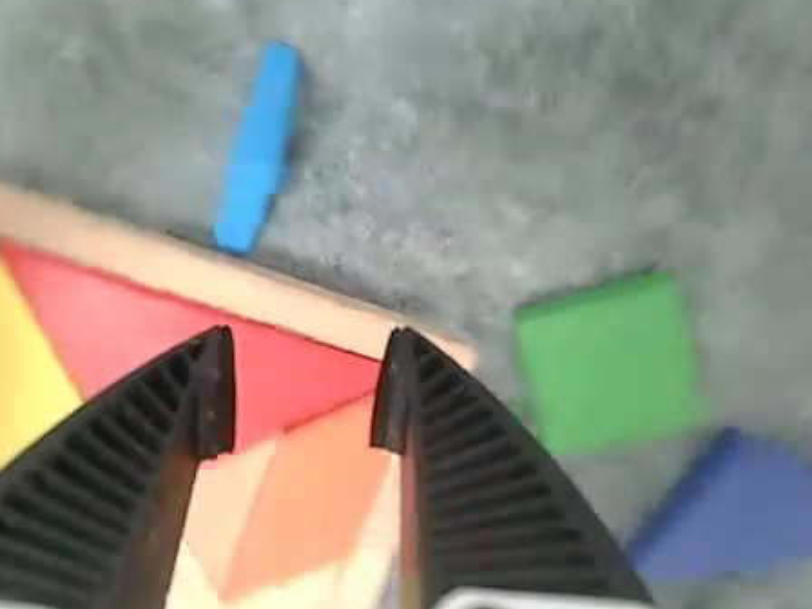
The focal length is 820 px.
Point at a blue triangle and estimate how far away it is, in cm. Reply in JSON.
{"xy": [753, 508], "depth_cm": 19.2}
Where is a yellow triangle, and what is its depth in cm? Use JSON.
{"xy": [15, 394], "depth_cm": 19.1}
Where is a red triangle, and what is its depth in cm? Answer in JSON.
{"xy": [107, 323], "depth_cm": 18.8}
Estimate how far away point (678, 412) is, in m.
0.186
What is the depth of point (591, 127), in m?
0.183
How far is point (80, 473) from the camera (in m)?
0.091
